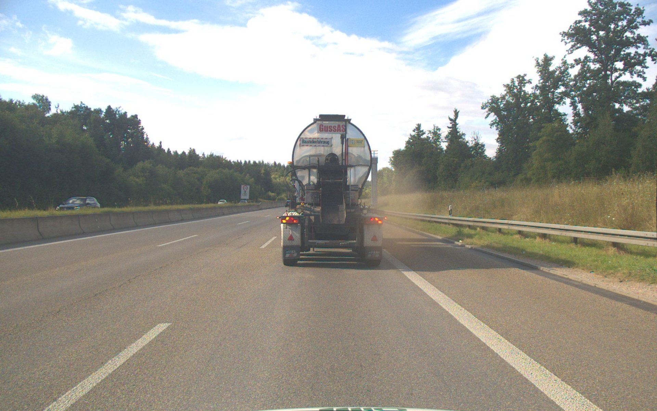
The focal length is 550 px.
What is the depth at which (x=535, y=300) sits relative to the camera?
8.91 m

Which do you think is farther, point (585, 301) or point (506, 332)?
point (585, 301)

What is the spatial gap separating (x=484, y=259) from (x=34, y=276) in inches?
434

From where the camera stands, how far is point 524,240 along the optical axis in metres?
18.8

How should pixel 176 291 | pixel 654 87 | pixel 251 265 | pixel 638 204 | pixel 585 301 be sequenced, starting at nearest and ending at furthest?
pixel 585 301, pixel 176 291, pixel 251 265, pixel 638 204, pixel 654 87

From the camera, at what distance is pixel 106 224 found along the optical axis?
26.6m

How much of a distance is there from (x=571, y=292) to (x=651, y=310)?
1538 mm

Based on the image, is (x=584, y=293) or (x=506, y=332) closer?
(x=506, y=332)

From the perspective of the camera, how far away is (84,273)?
38.1ft

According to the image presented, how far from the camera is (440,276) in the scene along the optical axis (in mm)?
11641

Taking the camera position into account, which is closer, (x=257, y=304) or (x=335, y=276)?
(x=257, y=304)

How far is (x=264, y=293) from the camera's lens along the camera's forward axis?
9.39 m

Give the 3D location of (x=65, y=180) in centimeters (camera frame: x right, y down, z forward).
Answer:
(-3384, -258, 6971)

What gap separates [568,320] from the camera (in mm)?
7383

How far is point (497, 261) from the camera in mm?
14790

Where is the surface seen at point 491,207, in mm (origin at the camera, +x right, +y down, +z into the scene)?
(9566, 316, 33508)

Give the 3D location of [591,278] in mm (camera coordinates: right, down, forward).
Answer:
(5398, 1518, 11568)

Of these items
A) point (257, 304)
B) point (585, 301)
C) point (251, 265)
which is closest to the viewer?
point (257, 304)

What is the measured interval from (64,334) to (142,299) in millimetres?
2397

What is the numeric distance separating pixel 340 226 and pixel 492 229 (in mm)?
13420

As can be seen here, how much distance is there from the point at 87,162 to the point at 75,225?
56513 mm

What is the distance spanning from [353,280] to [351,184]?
285 centimetres

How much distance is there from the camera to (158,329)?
6.58m
